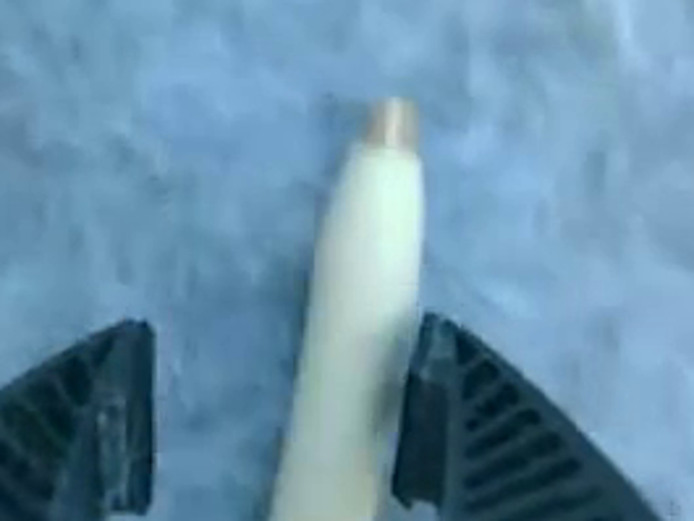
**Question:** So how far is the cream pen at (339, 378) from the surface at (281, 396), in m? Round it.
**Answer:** 0.01 meters

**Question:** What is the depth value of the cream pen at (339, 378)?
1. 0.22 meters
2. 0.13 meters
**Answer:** 2. 0.13 meters

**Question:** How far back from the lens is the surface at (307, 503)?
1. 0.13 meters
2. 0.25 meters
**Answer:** 1. 0.13 meters

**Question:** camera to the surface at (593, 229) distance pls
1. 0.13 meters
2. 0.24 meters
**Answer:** 1. 0.13 meters

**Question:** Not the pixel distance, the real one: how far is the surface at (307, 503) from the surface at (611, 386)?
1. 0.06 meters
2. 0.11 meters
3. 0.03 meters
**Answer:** 3. 0.03 meters

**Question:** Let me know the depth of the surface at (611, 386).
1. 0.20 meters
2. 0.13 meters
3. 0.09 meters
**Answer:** 2. 0.13 meters

